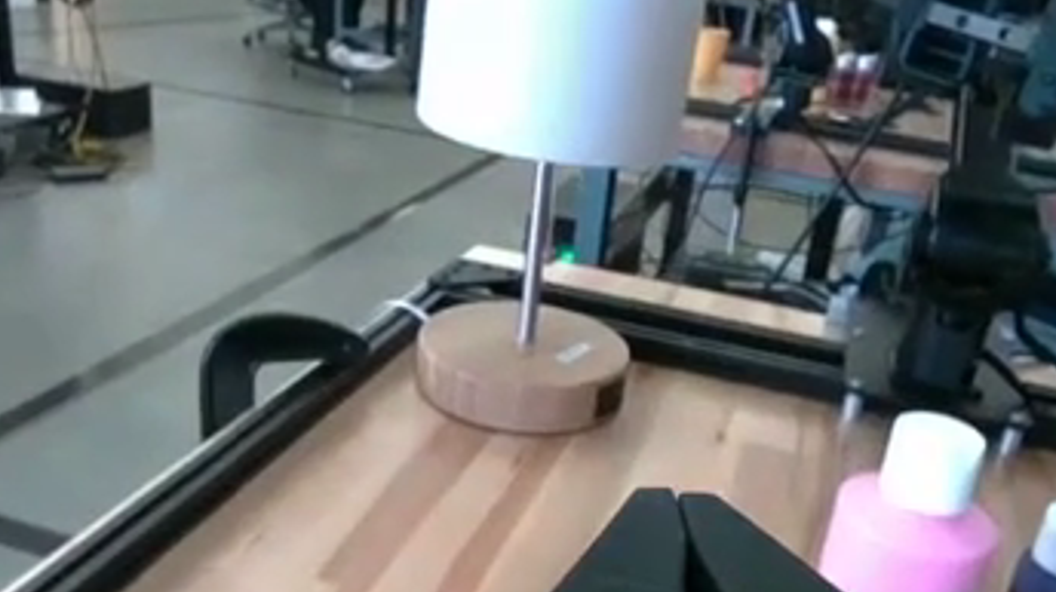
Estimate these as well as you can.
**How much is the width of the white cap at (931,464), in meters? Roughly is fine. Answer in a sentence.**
In reality, the white cap at (931,464) is 0.03 meters wide.

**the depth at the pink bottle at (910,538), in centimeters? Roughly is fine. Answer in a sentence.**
The pink bottle at (910,538) sits 29 centimeters from the camera.

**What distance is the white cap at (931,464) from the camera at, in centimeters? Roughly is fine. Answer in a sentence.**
Relative to the camera, the white cap at (931,464) sits at a depth of 29 centimeters.

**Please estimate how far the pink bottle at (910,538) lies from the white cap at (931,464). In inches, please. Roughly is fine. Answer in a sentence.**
The vector from the pink bottle at (910,538) to the white cap at (931,464) has a length of 1 inch.

